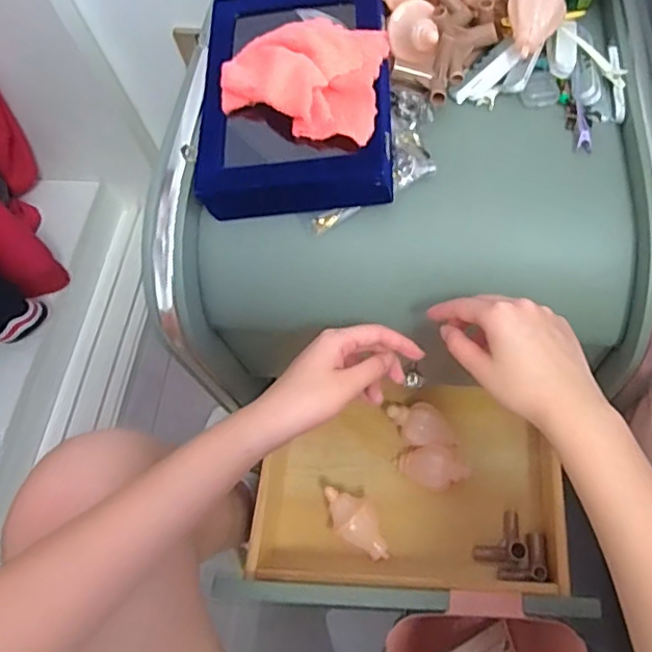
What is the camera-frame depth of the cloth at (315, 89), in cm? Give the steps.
Opposite edges: (221, 66), (376, 98)
Actual span across the line of sight ≈ 12.6 cm
Apparent span = √((376 - 221)² + (98 - 66)²) = 158 px
Focal length ≈ 580 px
Depth = focal length × actual span / apparent span = 580 × 12.6 / 158 = 46.3 cm
